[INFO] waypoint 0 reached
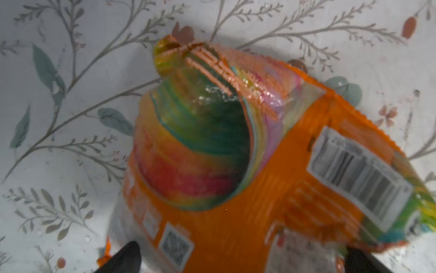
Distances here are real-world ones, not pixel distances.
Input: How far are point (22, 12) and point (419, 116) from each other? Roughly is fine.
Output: Around 20 cm.
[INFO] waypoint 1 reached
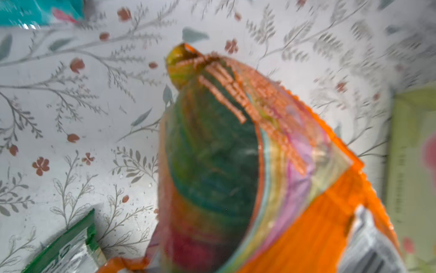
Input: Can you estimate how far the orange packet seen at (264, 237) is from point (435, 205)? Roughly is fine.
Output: Around 20 cm.
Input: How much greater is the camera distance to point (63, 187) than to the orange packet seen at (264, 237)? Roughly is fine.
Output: Around 18 cm.
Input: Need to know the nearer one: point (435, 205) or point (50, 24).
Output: Point (435, 205).
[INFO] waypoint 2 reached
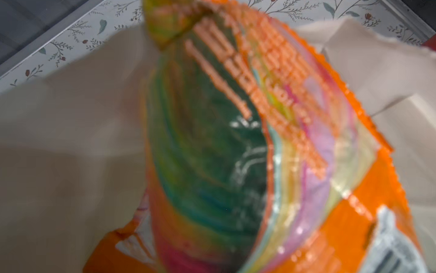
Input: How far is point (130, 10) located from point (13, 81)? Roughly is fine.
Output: Around 22 cm.
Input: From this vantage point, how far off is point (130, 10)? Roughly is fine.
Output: Around 38 cm.
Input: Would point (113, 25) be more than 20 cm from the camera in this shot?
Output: Yes.
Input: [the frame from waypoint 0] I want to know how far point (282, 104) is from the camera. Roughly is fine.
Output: Around 8 cm.
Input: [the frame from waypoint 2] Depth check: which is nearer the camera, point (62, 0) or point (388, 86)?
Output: Point (388, 86).
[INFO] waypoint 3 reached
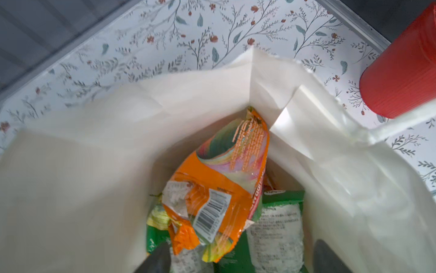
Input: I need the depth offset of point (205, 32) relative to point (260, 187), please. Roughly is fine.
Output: Around 26 cm.
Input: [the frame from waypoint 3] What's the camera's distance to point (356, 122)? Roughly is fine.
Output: Around 8 cm.
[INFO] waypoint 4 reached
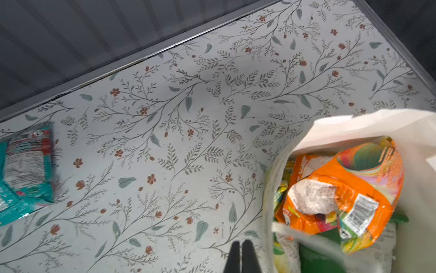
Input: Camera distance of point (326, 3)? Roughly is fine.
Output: Around 49 cm.
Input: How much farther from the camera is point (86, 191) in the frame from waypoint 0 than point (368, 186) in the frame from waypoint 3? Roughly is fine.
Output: 3 cm.
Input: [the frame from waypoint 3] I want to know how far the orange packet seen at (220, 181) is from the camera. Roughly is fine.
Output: Around 15 cm.
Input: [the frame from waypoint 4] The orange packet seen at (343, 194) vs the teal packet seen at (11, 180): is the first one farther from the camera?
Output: No.
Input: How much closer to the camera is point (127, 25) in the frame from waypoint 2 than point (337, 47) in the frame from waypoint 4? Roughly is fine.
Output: 7 cm.
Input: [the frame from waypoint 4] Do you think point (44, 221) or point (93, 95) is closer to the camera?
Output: Point (44, 221).
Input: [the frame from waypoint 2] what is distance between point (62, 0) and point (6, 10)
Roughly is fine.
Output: Around 8 cm.
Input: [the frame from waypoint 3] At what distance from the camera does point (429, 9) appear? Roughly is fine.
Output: Around 21 cm.
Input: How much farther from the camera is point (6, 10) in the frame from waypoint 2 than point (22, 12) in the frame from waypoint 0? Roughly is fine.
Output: 25 cm.
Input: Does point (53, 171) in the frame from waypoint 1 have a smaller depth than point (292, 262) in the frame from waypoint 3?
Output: No.
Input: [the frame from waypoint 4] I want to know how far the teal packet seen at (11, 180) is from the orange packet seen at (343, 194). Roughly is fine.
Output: Around 49 cm.
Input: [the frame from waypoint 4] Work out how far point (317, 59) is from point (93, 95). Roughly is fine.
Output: Around 49 cm.
